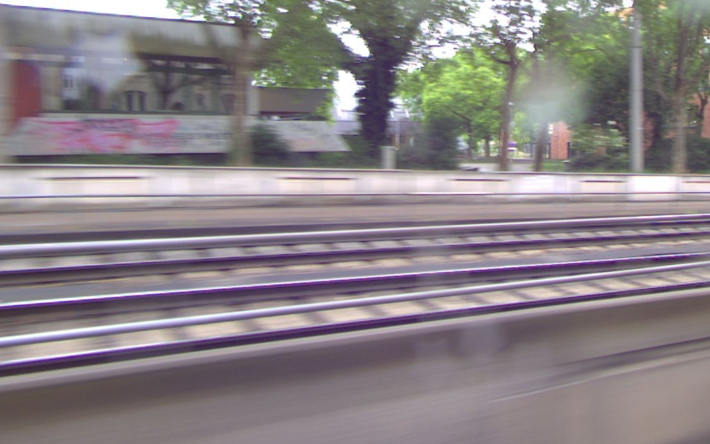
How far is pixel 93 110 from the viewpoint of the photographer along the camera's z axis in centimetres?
2415

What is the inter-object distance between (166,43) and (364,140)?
11.8 meters

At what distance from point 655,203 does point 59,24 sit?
2055 cm

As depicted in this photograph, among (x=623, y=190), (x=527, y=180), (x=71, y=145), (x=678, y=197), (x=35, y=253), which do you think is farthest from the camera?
(x=71, y=145)

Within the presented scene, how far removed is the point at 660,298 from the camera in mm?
7263

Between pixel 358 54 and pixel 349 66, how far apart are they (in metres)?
0.74

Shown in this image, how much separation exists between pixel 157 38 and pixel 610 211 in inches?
696

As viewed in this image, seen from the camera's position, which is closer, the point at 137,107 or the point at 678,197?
the point at 678,197

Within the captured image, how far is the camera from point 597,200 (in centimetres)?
1701

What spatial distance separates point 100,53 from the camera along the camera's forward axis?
26.2 m

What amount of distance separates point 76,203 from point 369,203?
6152mm

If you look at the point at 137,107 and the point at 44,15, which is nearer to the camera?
the point at 44,15

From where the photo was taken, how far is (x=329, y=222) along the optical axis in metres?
11.7

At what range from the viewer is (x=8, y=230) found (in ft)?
35.2

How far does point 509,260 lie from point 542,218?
3.89 meters

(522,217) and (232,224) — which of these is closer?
(232,224)

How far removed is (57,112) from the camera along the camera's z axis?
2361cm

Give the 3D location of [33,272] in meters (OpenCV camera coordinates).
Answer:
(-4.12, 0.60, 8.76)

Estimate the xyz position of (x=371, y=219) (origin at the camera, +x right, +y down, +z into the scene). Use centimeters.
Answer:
(33, -6, 1215)

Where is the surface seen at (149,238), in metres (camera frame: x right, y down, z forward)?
(-3.08, 0.22, 10.02)

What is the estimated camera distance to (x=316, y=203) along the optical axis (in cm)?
1375

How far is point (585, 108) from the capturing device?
3578 cm

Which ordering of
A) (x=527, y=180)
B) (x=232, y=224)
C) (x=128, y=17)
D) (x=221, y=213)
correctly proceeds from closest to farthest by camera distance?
(x=232, y=224) → (x=221, y=213) → (x=527, y=180) → (x=128, y=17)
